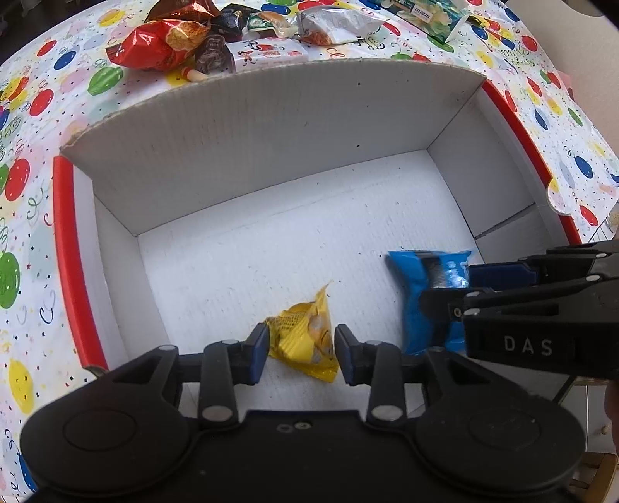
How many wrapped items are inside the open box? There are two wrapped items inside the box.
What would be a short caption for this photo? Robot grippers reaching for wrapped snacks
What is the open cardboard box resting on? A colourful balloon-patterned tablecloth
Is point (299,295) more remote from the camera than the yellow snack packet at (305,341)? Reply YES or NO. YES
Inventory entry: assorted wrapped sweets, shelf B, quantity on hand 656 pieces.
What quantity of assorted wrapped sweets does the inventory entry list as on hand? The entry lists 656 pieces on hand.
